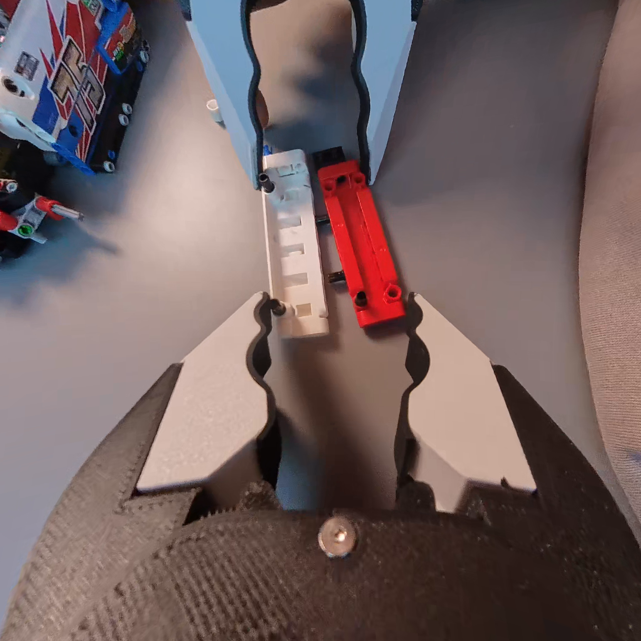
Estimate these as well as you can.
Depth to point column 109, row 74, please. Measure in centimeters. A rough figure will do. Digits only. 19
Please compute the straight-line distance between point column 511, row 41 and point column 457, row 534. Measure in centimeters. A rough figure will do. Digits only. 26
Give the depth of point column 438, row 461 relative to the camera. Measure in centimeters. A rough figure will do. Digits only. 6
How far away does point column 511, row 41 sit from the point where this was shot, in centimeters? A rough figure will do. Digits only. 18
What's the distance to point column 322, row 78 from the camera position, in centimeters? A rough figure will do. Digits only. 19
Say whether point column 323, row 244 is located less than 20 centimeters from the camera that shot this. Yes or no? Yes
